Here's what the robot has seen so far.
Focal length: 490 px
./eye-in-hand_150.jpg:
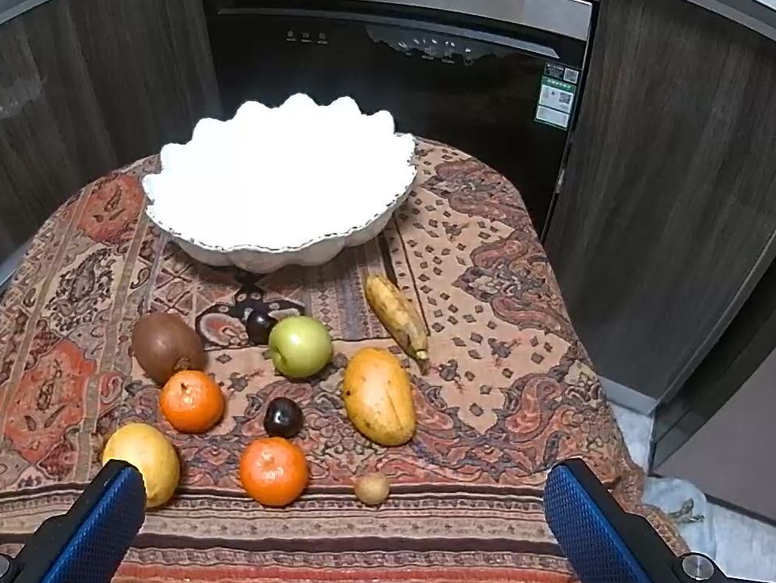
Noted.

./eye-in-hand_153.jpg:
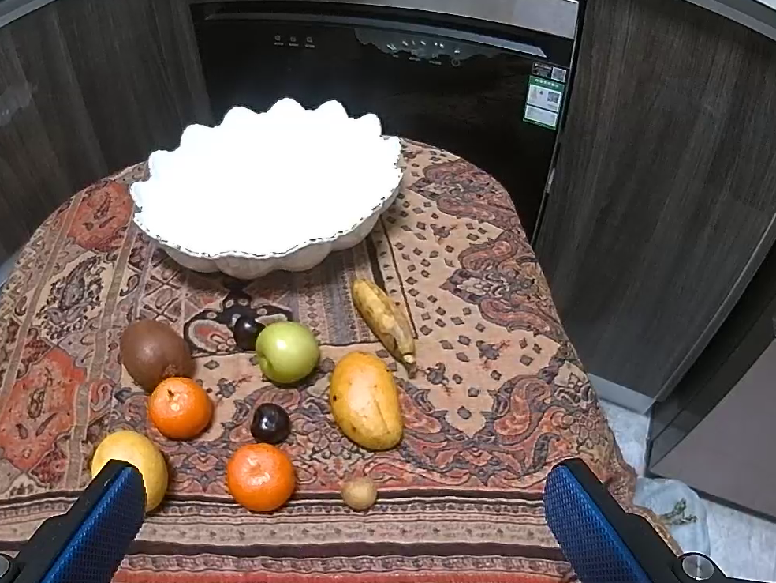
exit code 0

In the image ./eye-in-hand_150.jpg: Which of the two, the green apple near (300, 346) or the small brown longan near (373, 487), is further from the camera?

green apple

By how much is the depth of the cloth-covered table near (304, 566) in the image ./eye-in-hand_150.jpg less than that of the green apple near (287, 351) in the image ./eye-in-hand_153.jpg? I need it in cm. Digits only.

7.6

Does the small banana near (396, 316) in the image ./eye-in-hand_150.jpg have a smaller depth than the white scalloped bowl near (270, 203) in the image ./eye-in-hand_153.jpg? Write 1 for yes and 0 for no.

1

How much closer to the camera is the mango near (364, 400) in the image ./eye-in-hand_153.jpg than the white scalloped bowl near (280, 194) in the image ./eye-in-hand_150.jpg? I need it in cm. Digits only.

19.9

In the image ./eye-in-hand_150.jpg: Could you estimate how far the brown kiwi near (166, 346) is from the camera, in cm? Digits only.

35.8

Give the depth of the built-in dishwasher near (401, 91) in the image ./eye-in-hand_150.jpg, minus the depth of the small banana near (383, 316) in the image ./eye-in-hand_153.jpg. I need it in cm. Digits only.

24.0

